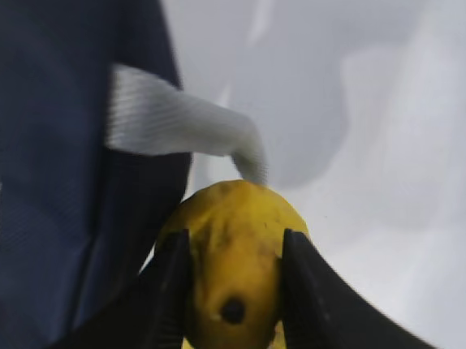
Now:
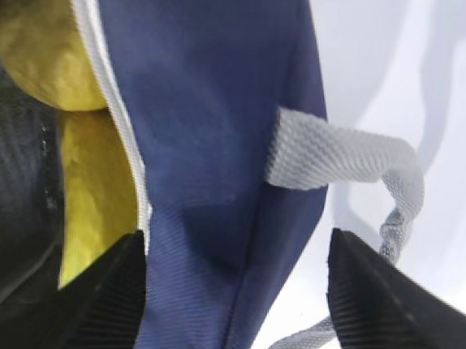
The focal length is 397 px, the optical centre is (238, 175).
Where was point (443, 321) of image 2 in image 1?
on the gripper
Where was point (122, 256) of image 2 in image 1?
on the gripper
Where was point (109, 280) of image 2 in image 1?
on the gripper
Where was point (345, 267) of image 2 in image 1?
on the gripper
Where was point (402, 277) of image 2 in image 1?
on the gripper
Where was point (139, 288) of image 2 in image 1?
on the gripper
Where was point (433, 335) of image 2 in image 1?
on the gripper
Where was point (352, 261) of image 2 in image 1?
on the gripper
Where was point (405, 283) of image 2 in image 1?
on the gripper
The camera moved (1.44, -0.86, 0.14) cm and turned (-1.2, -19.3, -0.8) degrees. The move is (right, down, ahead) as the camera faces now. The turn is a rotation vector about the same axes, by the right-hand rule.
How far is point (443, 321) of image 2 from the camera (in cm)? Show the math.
Match in image 1: it moves with the camera, so can't triangulate
Depth by eye ≈ 7.3 cm
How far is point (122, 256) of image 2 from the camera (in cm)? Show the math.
Match in image 1: it moves with the camera, so can't triangulate
Depth by eye ≈ 9.9 cm
